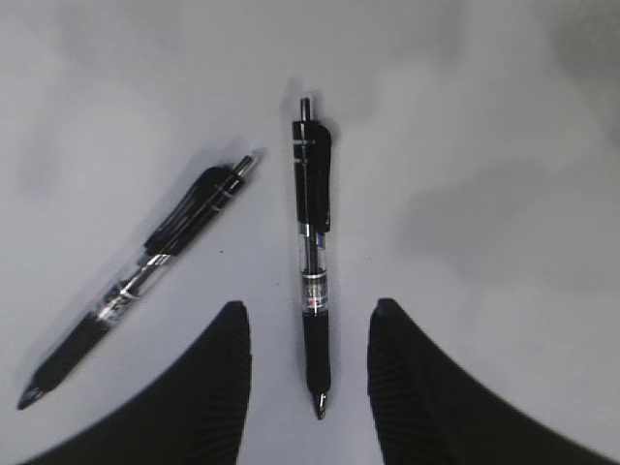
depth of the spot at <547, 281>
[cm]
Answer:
22.6 cm
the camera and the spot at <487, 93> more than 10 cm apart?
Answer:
yes
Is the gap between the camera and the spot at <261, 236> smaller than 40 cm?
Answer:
yes
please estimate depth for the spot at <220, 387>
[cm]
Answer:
8.3 cm
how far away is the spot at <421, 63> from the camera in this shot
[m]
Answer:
0.200 m
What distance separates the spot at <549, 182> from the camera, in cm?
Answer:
21.6 cm
